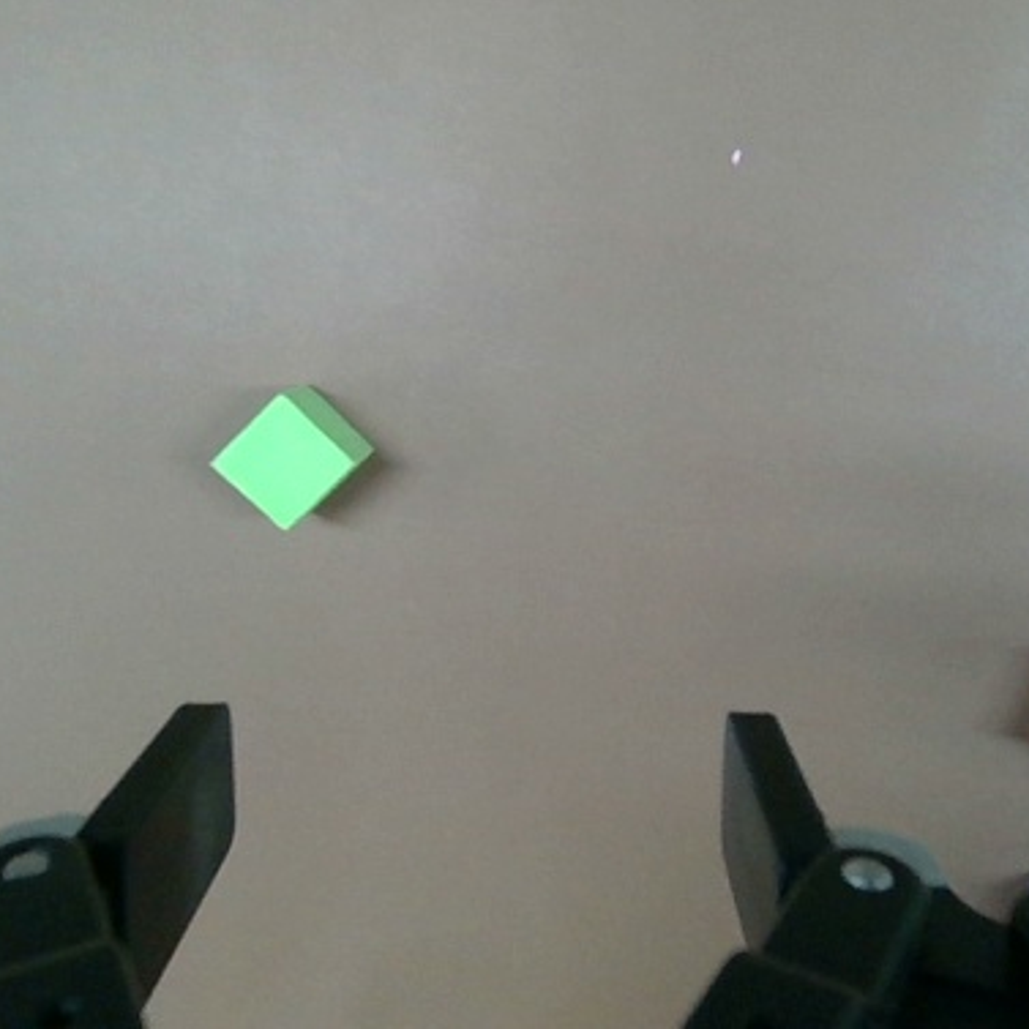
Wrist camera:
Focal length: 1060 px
Q: Is the green cube near column 296, row 454 too wide to be grasped by fingers that can open only to 6 inches?
A: No
Q: Move the green cube near column 296, row 454, not the camera: which way, horizontally, gets it centred in the image?
A: Right
